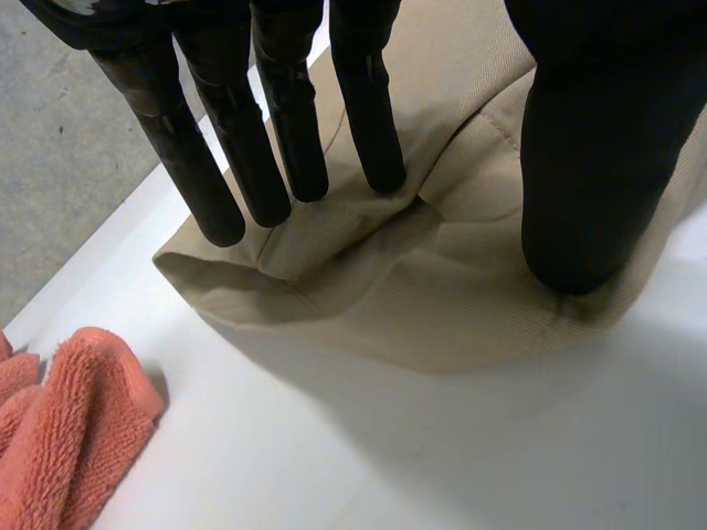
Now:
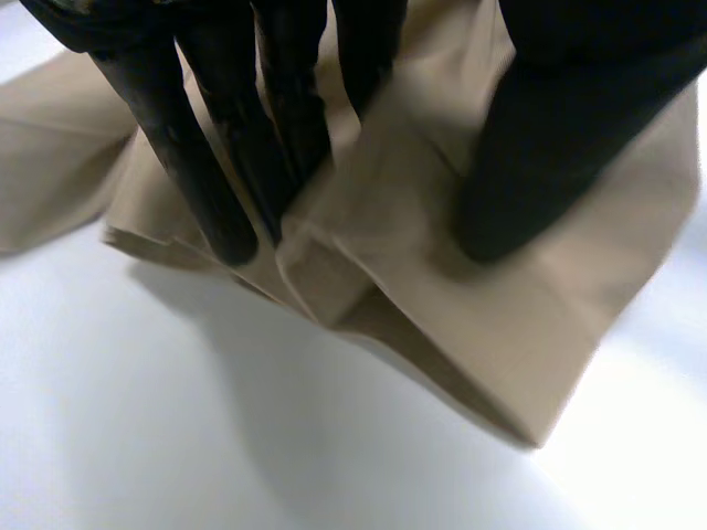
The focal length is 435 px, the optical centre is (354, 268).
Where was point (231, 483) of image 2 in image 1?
out of view
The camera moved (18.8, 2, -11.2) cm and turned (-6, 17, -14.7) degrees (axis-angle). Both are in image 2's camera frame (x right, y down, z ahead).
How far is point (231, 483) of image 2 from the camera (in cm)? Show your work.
Match in image 1: out of view, so can't triangulate
Depth ≈ 17.9 cm
